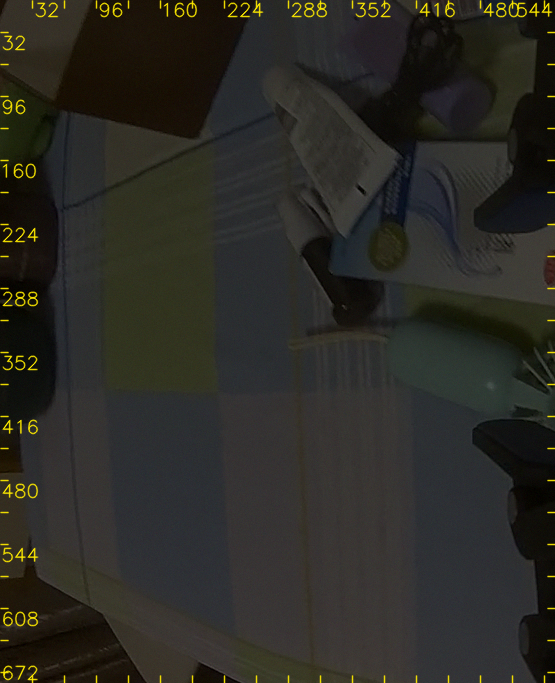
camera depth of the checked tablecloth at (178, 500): 0.424 m
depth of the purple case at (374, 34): 0.293 m
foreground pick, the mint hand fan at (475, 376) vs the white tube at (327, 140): the mint hand fan
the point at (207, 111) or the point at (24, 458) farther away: the point at (24, 458)
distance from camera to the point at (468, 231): 0.228 m
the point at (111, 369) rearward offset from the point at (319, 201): 0.155 m
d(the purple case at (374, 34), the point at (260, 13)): 0.116 m
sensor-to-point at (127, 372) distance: 0.468 m
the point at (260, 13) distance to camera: 0.369 m
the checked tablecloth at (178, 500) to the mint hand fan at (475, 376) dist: 0.263 m
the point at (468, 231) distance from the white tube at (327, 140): 0.097 m
